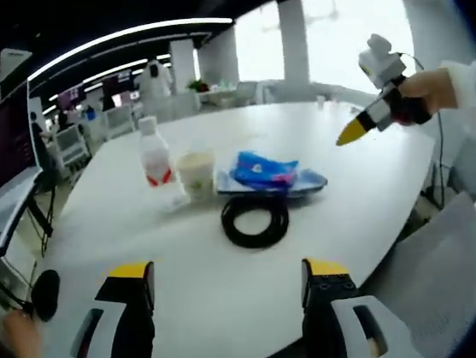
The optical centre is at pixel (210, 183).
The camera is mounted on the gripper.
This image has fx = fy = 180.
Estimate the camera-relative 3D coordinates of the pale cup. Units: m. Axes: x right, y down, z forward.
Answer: (-0.044, -0.019, 0.312)
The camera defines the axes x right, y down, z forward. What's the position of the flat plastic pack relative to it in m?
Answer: (0.166, -0.006, 0.332)
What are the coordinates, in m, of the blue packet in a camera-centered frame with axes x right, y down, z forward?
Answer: (0.089, -0.031, 0.369)
